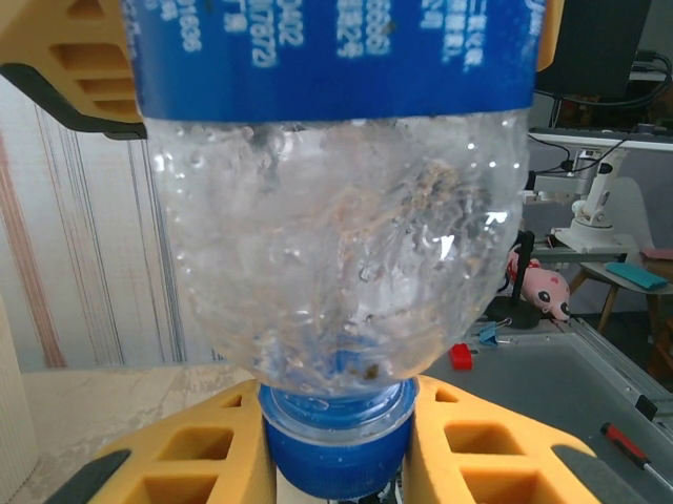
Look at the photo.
The surface at x=347, y=196 and the surface at x=294, y=216 are 0.3 inches apart.
The surface at x=129, y=468 and the surface at x=109, y=386 are 27.8 inches apart.
The surface at x=476, y=415 and the surface at x=527, y=427 are 0.3 inches apart.
Between the surface at x=109, y=386 and the surface at x=347, y=196, the one that comes first in depth is the surface at x=347, y=196.
Seen from the camera, the surface at x=527, y=427 lies at a depth of 2.7 inches.
Given the surface at x=476, y=415 and the surface at x=294, y=216, the farther one from the lens is the surface at x=476, y=415.
Of the surface at x=104, y=302 and the surface at x=129, y=468, the shallower in depth is the surface at x=129, y=468.
